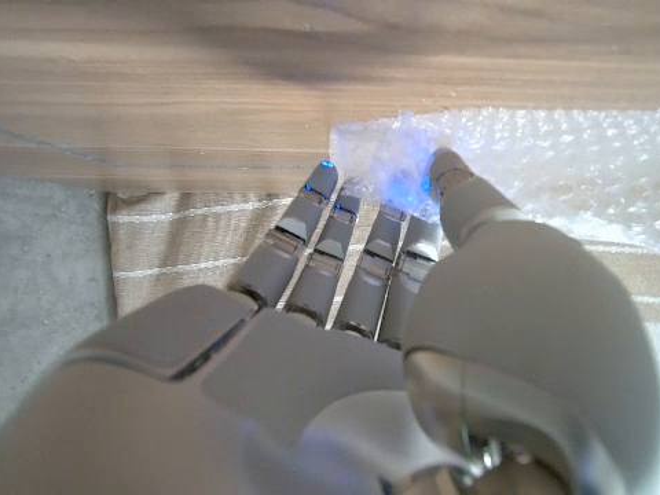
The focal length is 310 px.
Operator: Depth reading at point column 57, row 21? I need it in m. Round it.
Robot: 0.15 m
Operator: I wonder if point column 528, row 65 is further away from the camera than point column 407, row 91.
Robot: nope
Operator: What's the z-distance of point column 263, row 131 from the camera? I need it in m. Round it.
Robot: 0.28 m
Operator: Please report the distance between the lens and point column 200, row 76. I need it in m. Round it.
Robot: 0.19 m
